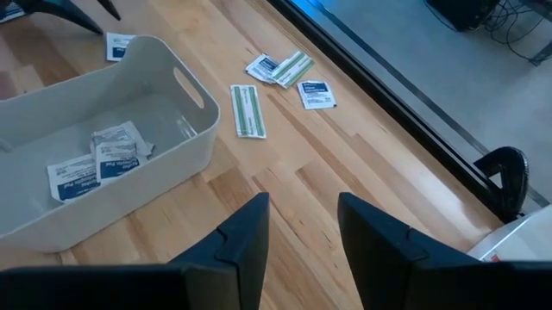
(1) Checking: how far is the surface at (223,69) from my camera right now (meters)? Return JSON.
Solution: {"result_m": 0.395}
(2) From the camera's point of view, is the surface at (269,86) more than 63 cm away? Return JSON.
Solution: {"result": false}
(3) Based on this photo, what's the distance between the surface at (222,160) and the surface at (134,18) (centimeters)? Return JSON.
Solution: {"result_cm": 27.3}
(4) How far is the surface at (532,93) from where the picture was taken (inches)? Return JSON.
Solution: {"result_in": 87.0}
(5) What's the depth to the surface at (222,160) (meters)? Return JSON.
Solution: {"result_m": 0.322}
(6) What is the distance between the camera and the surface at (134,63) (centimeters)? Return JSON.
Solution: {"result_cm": 29.9}
